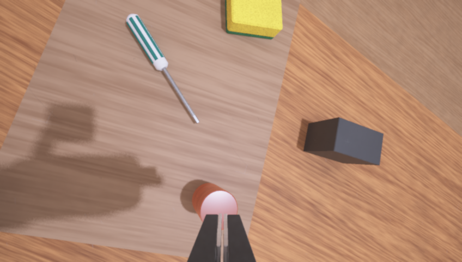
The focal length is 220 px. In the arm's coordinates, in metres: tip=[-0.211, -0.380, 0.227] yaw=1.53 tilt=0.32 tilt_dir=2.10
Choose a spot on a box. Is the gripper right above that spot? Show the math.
Box: at (344, 142)
Spot straight below the gripper: (187, 184)
Offset right in the image ≈ 0.179 m
Offset up in the image ≈ 0.055 m
Image right, in the arm's axes = (cos(yaw), sin(yaw)) = (cos(1.53), sin(1.53)) = (0.041, 0.999)
Image up, in the arm's axes = (-sin(yaw), cos(yaw)) = (-0.999, 0.041)
Move = offset right × image right + offset up × image up = 0.179 × (0.041, 0.999) + 0.055 × (-0.999, 0.041) = (-0.048, 0.181) m
Goal = tip + move = (-0.211, -0.380) + (-0.048, 0.181) = (-0.259, -0.199) m
Distance to move = √((-0.048)² + 0.181²) = 0.187 m
Lined up (within 0.02 m)? 0.187 ≥ 0.02, so no
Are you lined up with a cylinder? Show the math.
Cylinder: at (213, 201)
Spot straight below the gripper: (187, 184)
Offset right in the image ≈ 0.020 m
Offset up in the image ≈ -0.009 m
Image right, in the arm's axes = (cos(yaw), sin(yaw)) = (cos(1.53), sin(1.53)) = (0.041, 0.999)
Image up, in the arm's axes = (-sin(yaw), cos(yaw)) = (-0.999, 0.041)
Move = offset right × image right + offset up × image up = 0.020 × (0.041, 0.999) + (-0.009) × (-0.999, 0.041) = (0.010, 0.020) m
Goal = tip + move = (-0.211, -0.380) + (0.010, 0.020) = (-0.201, -0.360) m
Distance to move = √(0.010² + 0.020²) = 0.022 m
Lined up (within 0.02 m)? 0.022 ≥ 0.02, so no
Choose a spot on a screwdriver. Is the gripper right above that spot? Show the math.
Screwdriver: at (154, 54)
Spot straight below the gripper: (187, 184)
Offset right in the image ≈ -0.044 m
Offset up in the image ≈ 0.149 m
Image right, in the arm's axes = (cos(yaw), sin(yaw)) = (cos(1.53), sin(1.53)) = (0.041, 0.999)
Image up, in the arm's axes = (-sin(yaw), cos(yaw)) = (-0.999, 0.041)
Move = offset right × image right + offset up × image up = -0.044 × (0.041, 0.999) + 0.149 × (-0.999, 0.041) = (-0.151, -0.038) m
Goal = tip + move = (-0.211, -0.380) + (-0.151, -0.038) = (-0.362, -0.418) m
Distance to move = √((-0.151)² + (-0.038)²) = 0.156 m
Lined up (within 0.02 m)? 0.156 ≥ 0.02, so no
